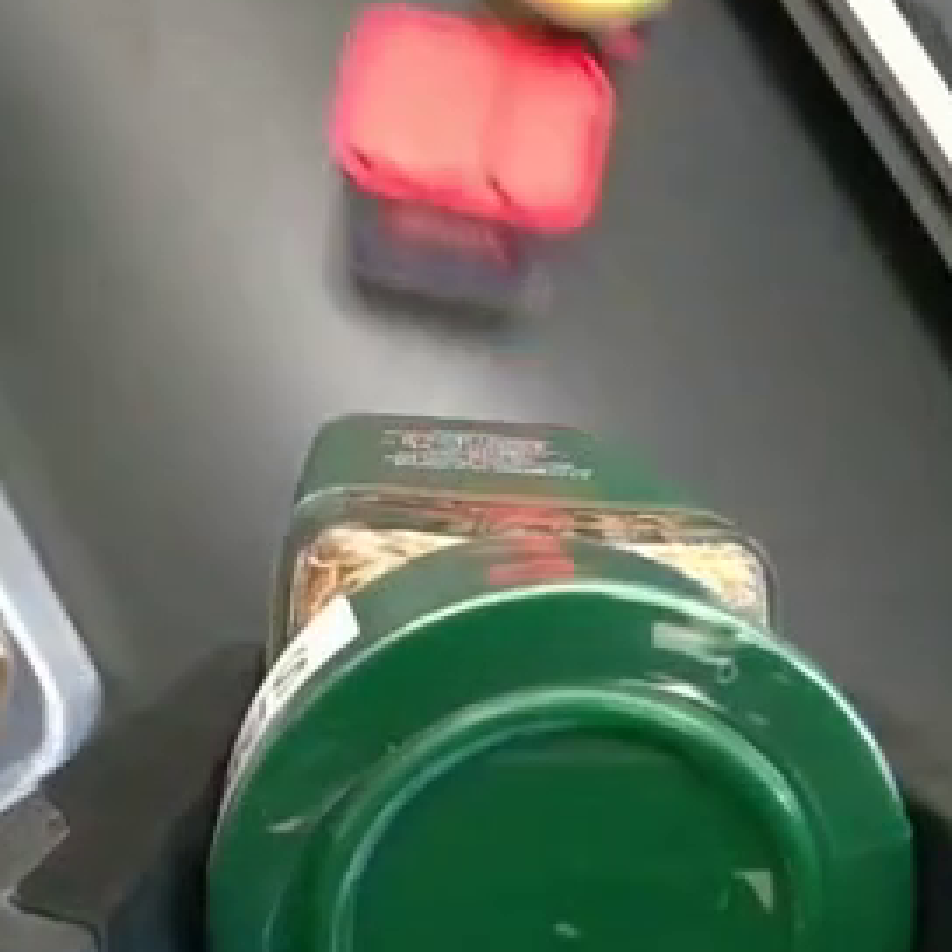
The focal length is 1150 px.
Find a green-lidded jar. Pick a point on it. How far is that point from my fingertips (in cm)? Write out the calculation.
Where the fingertips would meet: pixel (502, 694), depth ≈ 10.9 cm
Green-lidded jar: pixel (561, 873), depth ≈ 6.9 cm
Forward = object depth − fingertip depth = 6.9 − 10.9 = -4.0 cm
Right of the fingertips ≈ 0.0 cm
Down from the fingertips ≈ 0.4 cm
Distance = √(forward² + right² + down²) = √((-4.0)² + 0.0² + 0.4²) = 4.0 cm
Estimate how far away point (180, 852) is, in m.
0.074
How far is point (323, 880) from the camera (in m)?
0.068
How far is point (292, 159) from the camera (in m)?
0.381
